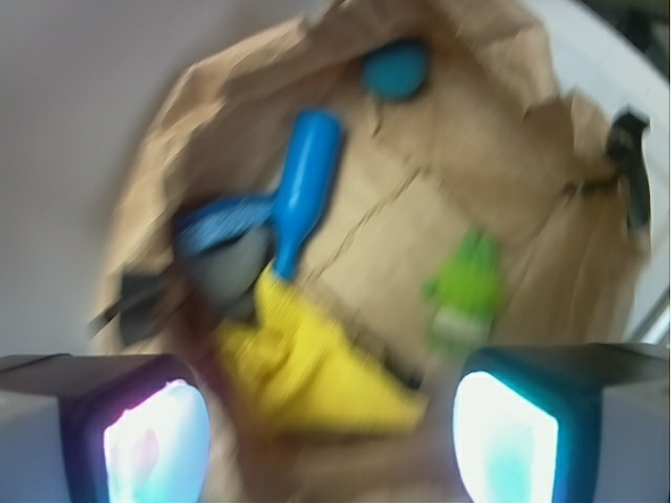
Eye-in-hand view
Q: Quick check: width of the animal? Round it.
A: 4 cm
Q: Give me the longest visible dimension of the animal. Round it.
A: 7 cm
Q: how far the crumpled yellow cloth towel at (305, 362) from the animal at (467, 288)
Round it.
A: 11 cm
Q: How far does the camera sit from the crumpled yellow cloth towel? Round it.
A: 22 cm
